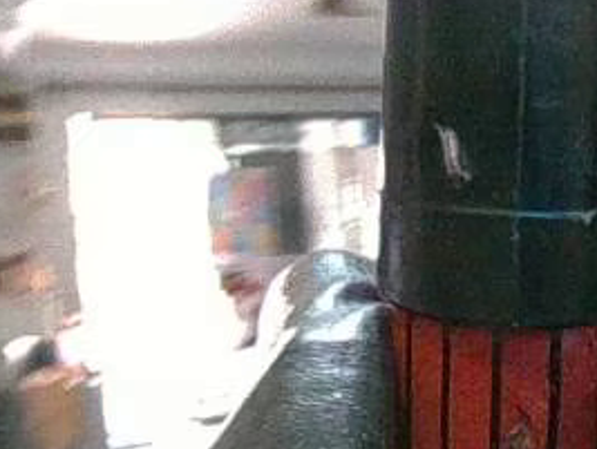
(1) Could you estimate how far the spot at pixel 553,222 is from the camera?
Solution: That's 68 mm.
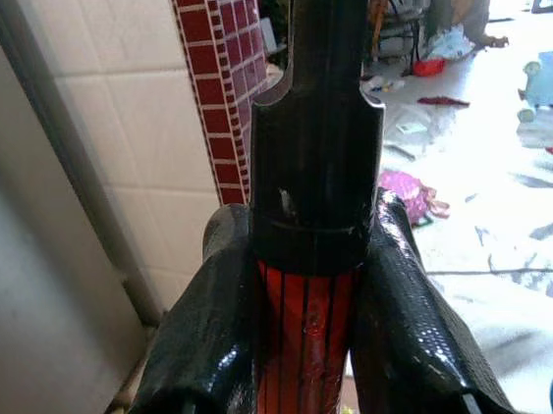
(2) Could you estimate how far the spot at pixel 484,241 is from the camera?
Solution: That's 1256 mm.
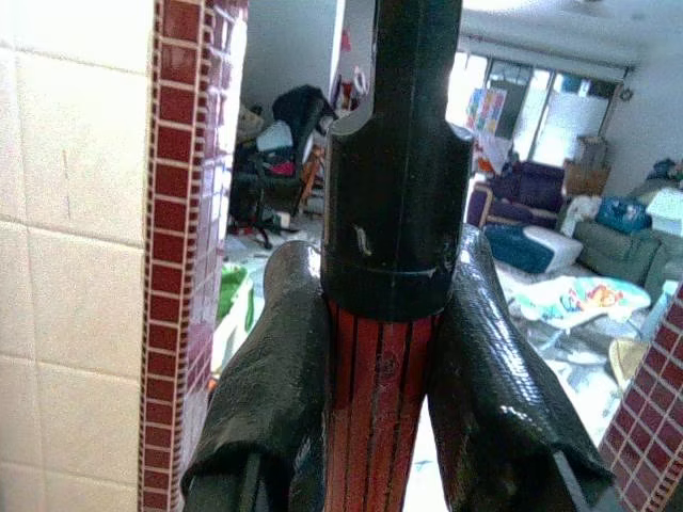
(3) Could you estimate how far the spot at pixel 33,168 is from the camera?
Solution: That's 597 mm.
